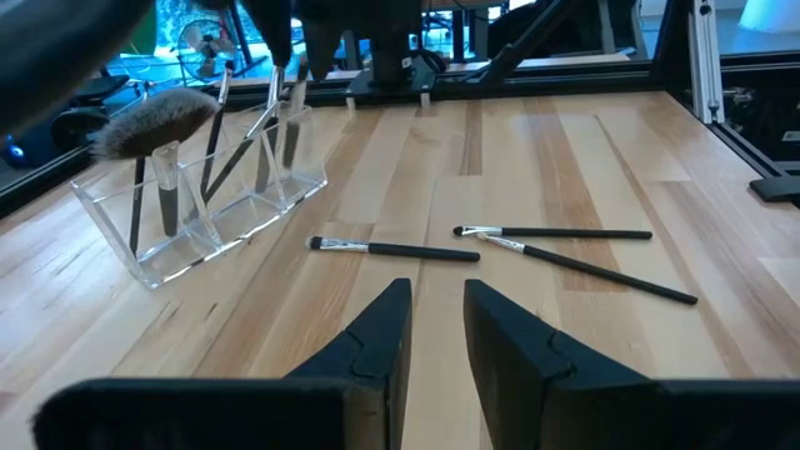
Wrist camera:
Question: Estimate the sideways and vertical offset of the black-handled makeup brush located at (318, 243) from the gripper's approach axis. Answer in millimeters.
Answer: left 80 millimeters, down 68 millimeters

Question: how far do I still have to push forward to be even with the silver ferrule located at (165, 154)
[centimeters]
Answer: approximately 17.5 centimeters

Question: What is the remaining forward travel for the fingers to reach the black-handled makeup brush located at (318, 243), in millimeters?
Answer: approximately 210 millimeters

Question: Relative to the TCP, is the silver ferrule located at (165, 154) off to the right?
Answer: no

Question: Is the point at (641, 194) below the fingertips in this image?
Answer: no

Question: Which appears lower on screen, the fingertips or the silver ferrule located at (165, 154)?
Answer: the fingertips

